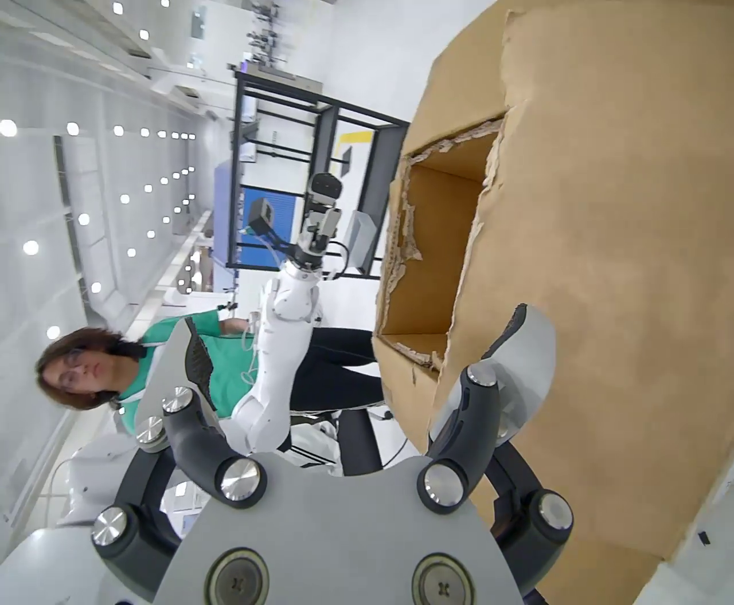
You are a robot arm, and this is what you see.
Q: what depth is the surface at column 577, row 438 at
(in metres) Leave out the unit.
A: 0.140
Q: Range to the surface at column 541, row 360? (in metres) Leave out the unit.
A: 0.078
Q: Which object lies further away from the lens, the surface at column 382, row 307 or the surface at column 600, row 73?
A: surface at column 382, row 307
